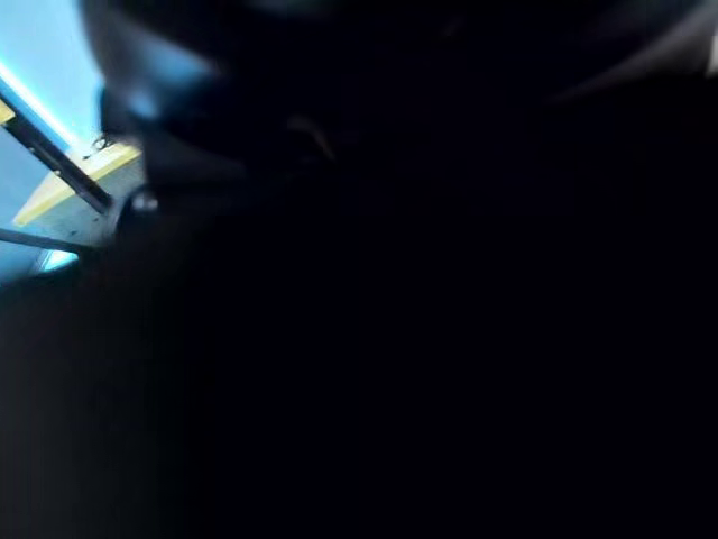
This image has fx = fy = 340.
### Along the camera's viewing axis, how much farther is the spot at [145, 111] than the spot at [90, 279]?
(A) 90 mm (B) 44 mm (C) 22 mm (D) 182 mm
(B)

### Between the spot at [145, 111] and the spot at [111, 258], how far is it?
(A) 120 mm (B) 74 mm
(B)

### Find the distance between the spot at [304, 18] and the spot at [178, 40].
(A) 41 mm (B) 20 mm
(A)

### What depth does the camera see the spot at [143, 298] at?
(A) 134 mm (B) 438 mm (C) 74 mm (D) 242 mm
(C)

